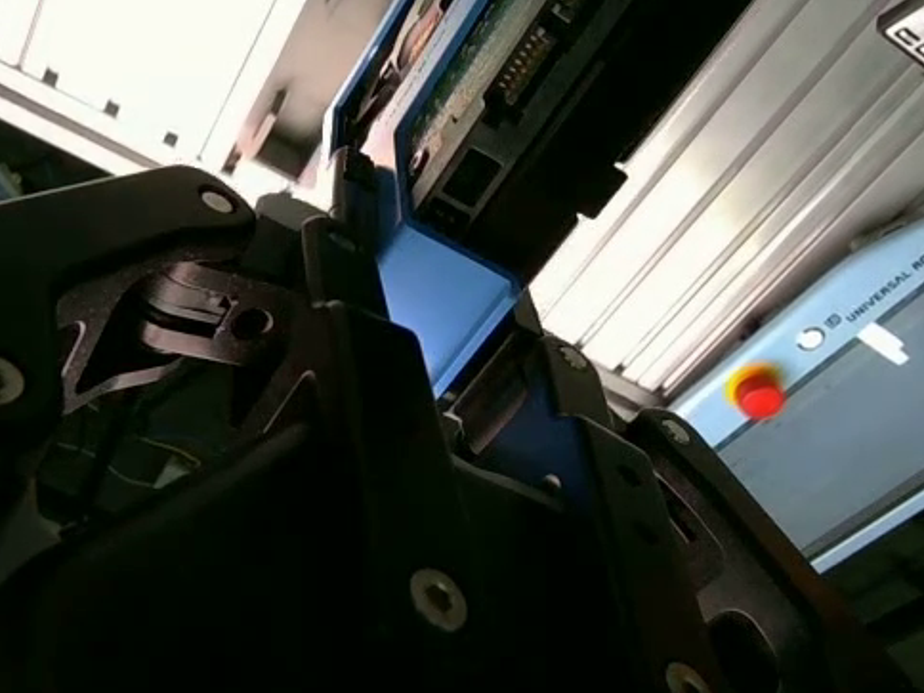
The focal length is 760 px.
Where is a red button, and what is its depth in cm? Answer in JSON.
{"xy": [758, 396], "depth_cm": 50.5}
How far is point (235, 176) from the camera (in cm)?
48.9
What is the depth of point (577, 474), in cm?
9.7
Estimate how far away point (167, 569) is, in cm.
6.4
